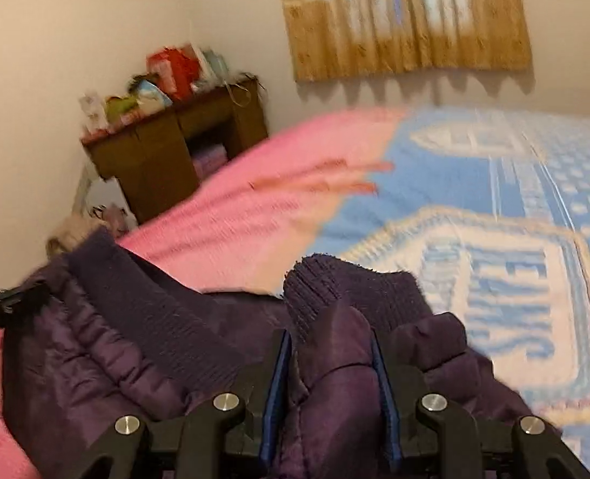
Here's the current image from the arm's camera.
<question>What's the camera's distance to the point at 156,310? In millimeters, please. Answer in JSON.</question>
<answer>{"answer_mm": 187}</answer>
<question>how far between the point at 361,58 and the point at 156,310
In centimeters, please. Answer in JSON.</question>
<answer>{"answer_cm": 190.0}</answer>
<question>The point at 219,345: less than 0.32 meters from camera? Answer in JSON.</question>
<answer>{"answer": true}</answer>
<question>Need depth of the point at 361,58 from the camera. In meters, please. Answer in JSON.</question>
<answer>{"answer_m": 1.684}</answer>
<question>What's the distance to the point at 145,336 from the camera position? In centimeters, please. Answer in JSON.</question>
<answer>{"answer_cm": 17.3}</answer>
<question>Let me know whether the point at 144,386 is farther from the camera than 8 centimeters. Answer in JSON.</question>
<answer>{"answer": true}</answer>
